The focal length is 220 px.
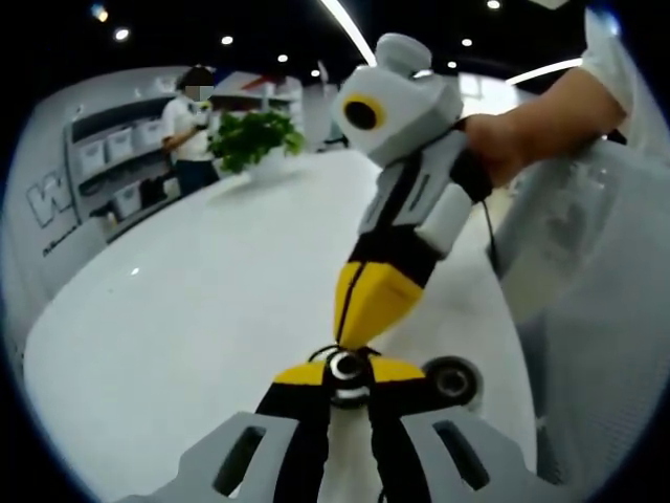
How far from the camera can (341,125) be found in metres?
0.137

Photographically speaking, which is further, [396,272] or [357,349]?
[357,349]

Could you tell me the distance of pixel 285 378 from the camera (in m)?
0.083

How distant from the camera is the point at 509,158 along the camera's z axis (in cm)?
12.5

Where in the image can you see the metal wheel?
(345, 367)

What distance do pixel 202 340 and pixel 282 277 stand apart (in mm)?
112

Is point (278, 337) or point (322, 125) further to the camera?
point (322, 125)

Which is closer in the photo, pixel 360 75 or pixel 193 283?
pixel 360 75

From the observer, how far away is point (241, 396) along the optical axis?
4.75 inches

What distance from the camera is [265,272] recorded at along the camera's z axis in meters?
0.251

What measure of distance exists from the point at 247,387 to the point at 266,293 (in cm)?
10.6

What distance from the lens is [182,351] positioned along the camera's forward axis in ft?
0.498

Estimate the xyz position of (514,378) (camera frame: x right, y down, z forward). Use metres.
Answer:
(0.120, 0.084, 0.104)

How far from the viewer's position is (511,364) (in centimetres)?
11.4

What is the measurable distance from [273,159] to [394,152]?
690mm

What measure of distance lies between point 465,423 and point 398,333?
0.116 meters

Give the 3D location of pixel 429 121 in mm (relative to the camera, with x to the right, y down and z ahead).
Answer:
(49, -78, 102)

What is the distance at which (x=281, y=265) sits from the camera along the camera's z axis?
0.263 metres
